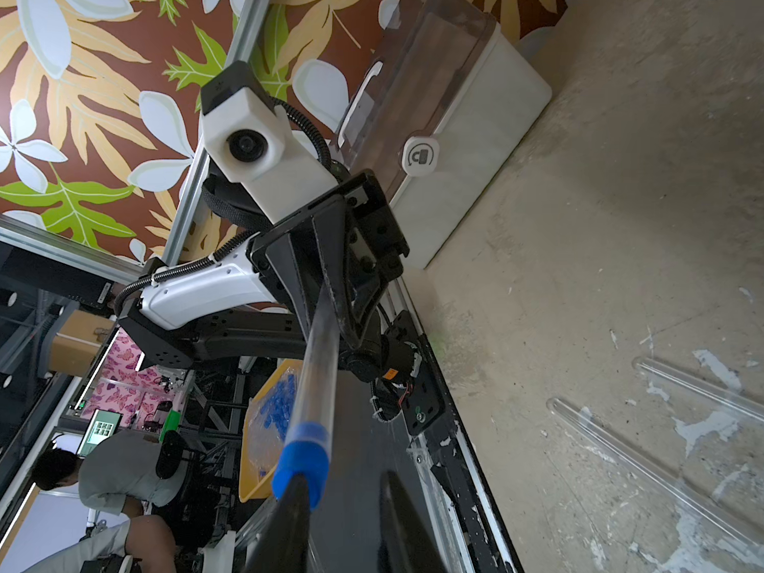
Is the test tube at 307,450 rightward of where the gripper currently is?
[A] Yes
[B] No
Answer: B
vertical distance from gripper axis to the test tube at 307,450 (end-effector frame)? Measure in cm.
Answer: 0.5 cm up
